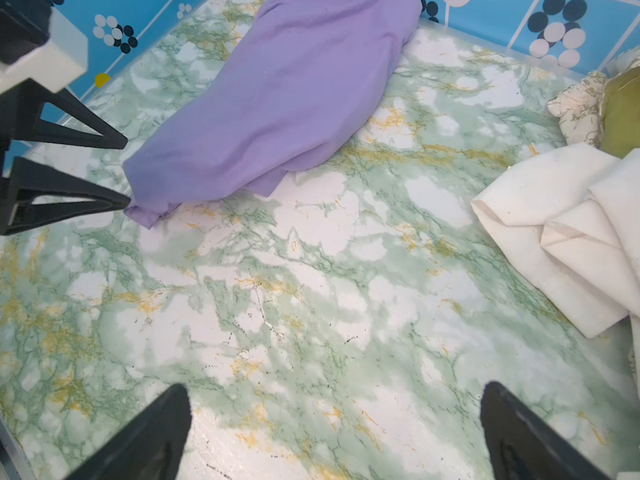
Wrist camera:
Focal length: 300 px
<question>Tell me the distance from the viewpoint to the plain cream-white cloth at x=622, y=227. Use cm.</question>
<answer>24.4 cm.</answer>
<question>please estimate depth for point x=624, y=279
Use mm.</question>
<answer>248 mm.</answer>
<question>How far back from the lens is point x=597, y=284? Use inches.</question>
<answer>10.3 in.</answer>
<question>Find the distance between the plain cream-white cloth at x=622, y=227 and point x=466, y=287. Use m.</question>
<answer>0.135 m.</answer>
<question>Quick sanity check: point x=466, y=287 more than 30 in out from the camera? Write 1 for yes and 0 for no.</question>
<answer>0</answer>
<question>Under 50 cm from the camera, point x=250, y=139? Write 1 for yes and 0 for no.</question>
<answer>1</answer>
